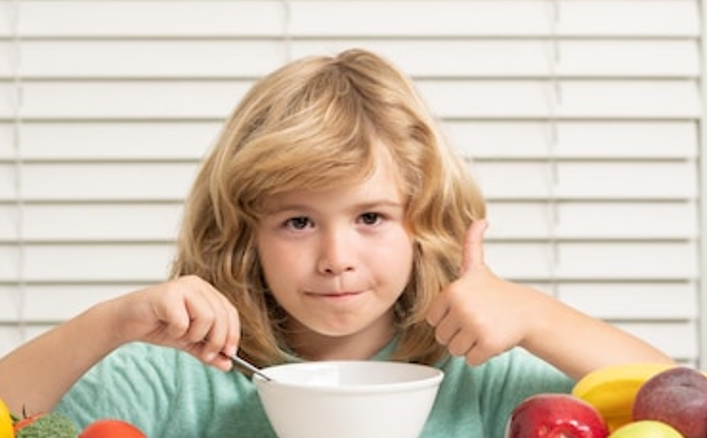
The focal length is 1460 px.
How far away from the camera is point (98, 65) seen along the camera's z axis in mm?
2805

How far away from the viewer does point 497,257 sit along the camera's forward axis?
2.85 metres

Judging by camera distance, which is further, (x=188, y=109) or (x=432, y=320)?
(x=188, y=109)

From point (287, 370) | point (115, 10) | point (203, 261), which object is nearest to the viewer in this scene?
point (287, 370)

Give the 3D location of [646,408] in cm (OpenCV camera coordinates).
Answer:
(25, 16, 126)

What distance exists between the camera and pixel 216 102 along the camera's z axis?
111 inches

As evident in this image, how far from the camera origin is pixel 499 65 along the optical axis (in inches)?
112

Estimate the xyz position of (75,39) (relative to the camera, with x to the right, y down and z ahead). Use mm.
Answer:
(-538, -347, 2816)

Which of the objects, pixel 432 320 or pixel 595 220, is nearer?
pixel 432 320

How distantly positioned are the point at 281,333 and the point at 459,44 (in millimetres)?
1100

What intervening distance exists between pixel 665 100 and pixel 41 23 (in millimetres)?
1221

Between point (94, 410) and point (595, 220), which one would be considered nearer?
point (94, 410)

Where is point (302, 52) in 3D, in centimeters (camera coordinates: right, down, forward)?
(-10, -32, 283)

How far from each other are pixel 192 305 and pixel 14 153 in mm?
1347

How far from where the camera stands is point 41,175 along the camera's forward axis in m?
2.81

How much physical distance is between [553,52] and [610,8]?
0.46 ft

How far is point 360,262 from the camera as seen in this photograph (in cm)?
174

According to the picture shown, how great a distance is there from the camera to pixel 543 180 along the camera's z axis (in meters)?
2.86

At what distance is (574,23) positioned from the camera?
2.86 meters

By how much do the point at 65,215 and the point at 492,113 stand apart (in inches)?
33.5

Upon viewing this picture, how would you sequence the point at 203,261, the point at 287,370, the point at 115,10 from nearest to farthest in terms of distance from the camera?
1. the point at 287,370
2. the point at 203,261
3. the point at 115,10

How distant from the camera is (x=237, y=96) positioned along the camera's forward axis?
9.27ft

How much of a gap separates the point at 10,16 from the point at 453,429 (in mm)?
1382
